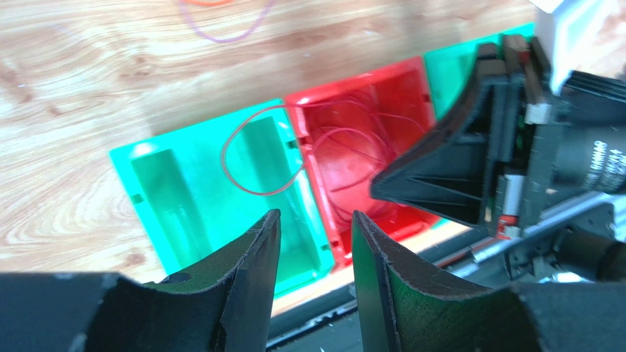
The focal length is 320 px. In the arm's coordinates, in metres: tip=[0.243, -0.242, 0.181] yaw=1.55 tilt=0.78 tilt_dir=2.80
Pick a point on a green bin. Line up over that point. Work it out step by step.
Green bin: at (196, 213)
Going straight down, the gripper lands at: (264, 173)
Offset right in the picture ≈ -0.065 m
Offset up in the picture ≈ -0.035 m
Picture right, in the arm's axes = (cos(yaw), sin(yaw)) = (cos(1.55), sin(1.55)) = (0.021, 1.000)
Picture up, in the arm's axes = (-sin(yaw), cos(yaw)) = (-1.000, 0.021)
Move = offset right * picture right + offset up * picture up = -0.065 * (0.021, 1.000) + (-0.035) * (-1.000, 0.021) = (0.034, -0.066) m
Goal = tip + move = (0.243, -0.242) + (0.034, -0.066) = (0.277, -0.308) m
Length of the move = sqrt(0.034^2 + (-0.066)^2) = 0.074 m
Lined up already (within 0.02 m)? 0.074 >= 0.02, so no
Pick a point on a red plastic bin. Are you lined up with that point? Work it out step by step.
Red plastic bin: at (390, 89)
Going straight down, the gripper lands at: (264, 173)
Offset right in the picture ≈ 0.114 m
Offset up in the picture ≈ 0.081 m
Picture right, in the arm's axes = (cos(yaw), sin(yaw)) = (cos(1.55), sin(1.55)) = (0.021, 1.000)
Picture up, in the arm's axes = (-sin(yaw), cos(yaw)) = (-1.000, 0.021)
Move = offset right * picture right + offset up * picture up = 0.114 * (0.021, 1.000) + 0.081 * (-1.000, 0.021) = (-0.079, 0.116) m
Goal = tip + move = (0.243, -0.242) + (-0.079, 0.116) = (0.164, -0.126) m
Length of the move = sqrt((-0.079)^2 + 0.116^2) = 0.140 m
Lined up (within 0.02 m)? 0.140 >= 0.02, so no
